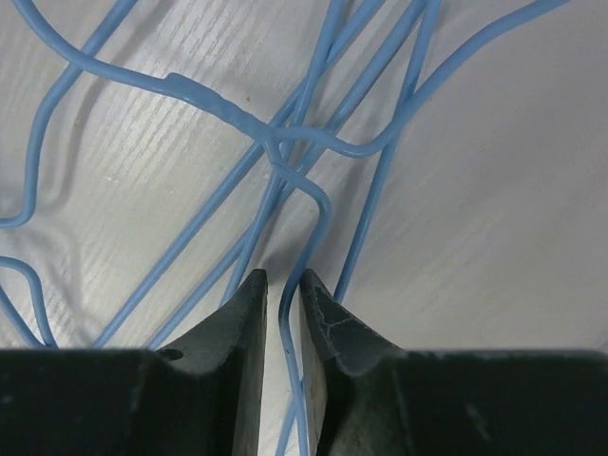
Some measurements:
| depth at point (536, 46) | 12 centimeters |
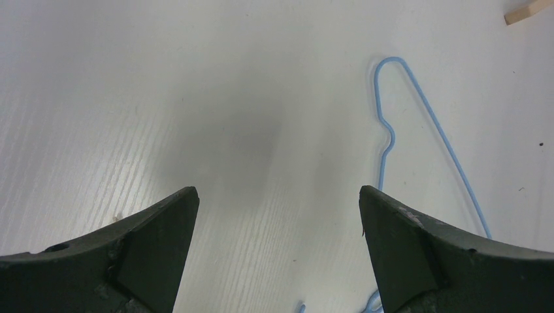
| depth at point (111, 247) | 7 centimeters |
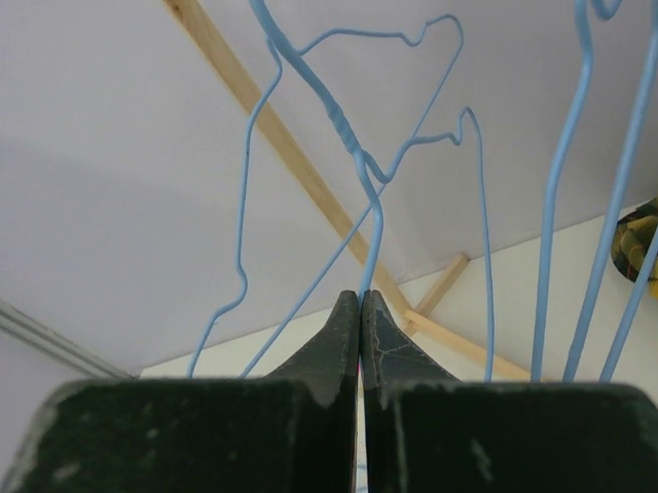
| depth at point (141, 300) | 83 centimeters |
